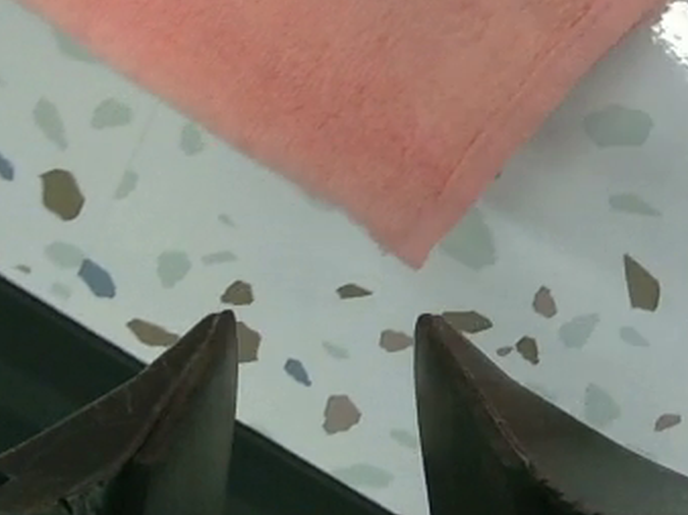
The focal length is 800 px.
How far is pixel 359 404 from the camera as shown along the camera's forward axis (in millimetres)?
256

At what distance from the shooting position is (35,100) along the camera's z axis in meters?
0.22

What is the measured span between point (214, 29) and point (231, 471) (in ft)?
0.58

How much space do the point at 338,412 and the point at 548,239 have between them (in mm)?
98

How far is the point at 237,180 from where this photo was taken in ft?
0.70

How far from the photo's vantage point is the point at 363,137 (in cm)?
18.2

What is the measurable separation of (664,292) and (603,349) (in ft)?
0.08

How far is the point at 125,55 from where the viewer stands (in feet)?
0.62

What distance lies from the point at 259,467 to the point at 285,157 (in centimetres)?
13.9

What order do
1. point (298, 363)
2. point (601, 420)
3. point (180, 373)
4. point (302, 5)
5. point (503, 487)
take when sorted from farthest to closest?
point (298, 363), point (601, 420), point (302, 5), point (180, 373), point (503, 487)

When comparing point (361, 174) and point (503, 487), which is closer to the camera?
point (503, 487)

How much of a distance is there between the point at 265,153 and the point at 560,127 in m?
0.07

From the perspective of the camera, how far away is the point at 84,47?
0.653ft

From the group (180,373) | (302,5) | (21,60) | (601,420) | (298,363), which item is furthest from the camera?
(298,363)

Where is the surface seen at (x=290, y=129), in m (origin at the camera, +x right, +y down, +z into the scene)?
(-0.013, -0.030, 0.187)

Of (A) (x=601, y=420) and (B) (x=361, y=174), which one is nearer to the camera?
(B) (x=361, y=174)

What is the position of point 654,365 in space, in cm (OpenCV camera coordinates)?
(8.2, 2.9, 21.4)

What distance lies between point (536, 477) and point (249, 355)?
0.19 metres

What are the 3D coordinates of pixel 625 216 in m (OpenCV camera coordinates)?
(0.066, -0.010, 0.189)

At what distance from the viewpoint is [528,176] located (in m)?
0.19

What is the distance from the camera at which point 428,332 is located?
0.14 meters

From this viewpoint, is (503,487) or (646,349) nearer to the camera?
(503,487)

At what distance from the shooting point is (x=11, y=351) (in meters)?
0.29
